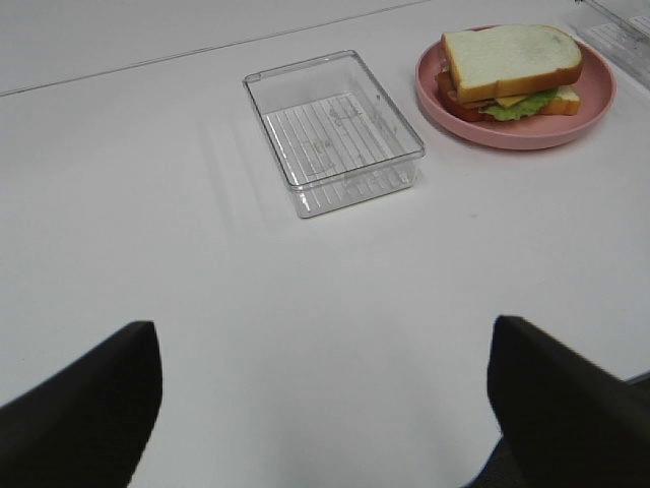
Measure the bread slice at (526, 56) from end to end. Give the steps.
True size ≈ 13.3 cm
Edges: (450, 68), (579, 48)
Size in pixels = √((579 − 450)² + (68 − 48)²) = 131 px
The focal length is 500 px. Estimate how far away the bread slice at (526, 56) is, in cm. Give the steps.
Distance = focal length × true size / size in pixels = 500 × 13.3 / 131 = 50.8 cm
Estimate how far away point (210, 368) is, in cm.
38.2
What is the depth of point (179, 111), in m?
0.599
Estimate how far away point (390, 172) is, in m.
0.471
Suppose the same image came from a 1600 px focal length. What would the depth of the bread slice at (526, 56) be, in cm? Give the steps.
Distance = focal length × true size / size in pixels = 1600 × 13.3 / 131 = 162.4 cm
